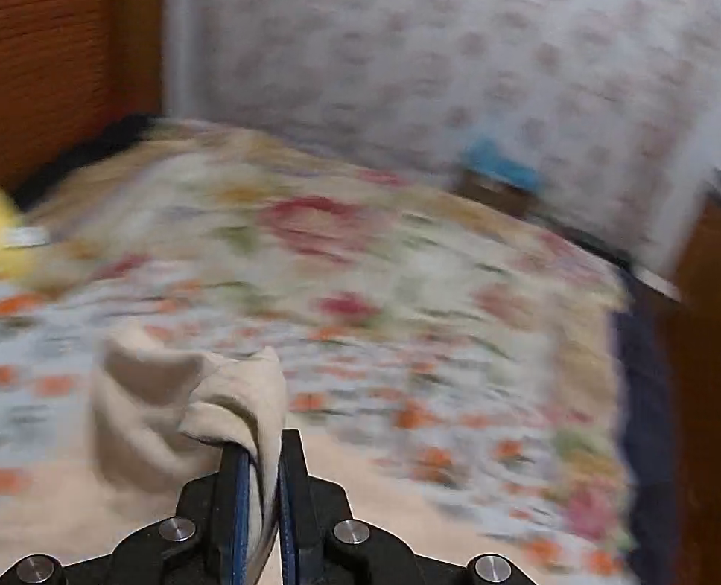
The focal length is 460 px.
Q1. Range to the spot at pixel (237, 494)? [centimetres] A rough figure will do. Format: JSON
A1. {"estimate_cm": 9}

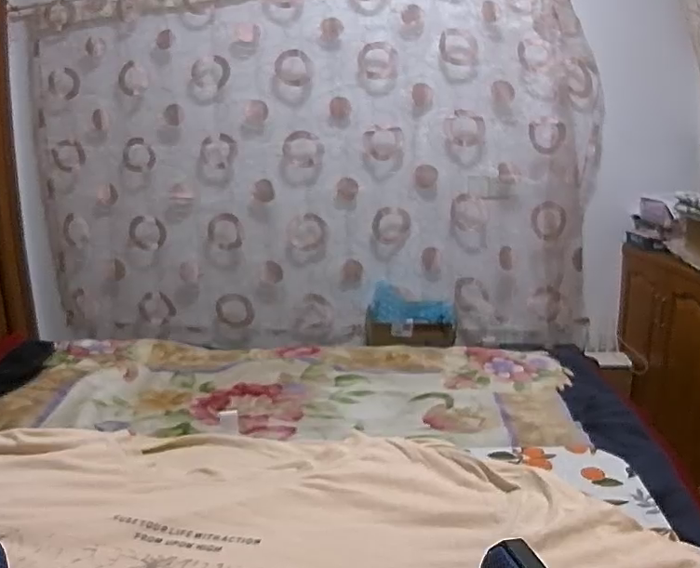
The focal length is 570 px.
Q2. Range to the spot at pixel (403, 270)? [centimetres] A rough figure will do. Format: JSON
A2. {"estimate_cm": 224}

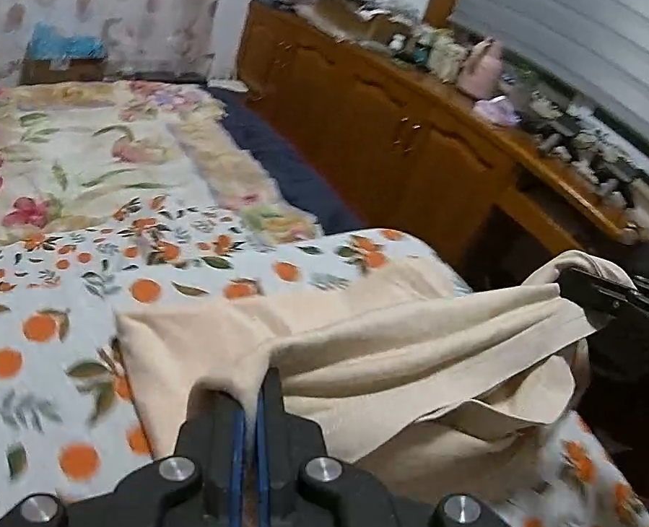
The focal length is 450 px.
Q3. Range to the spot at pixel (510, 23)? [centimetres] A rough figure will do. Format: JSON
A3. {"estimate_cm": 154}

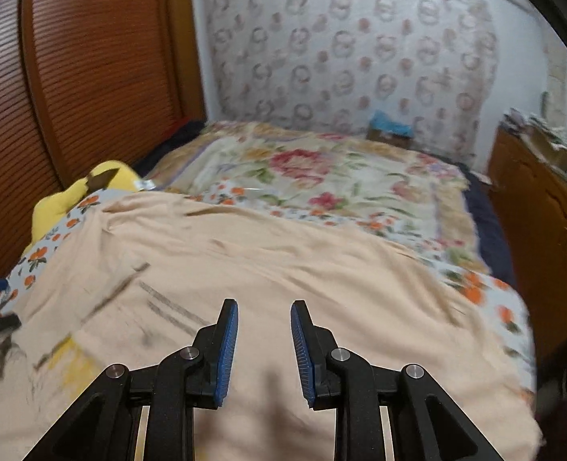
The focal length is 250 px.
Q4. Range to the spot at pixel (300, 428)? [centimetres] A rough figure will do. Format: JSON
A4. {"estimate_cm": 12}

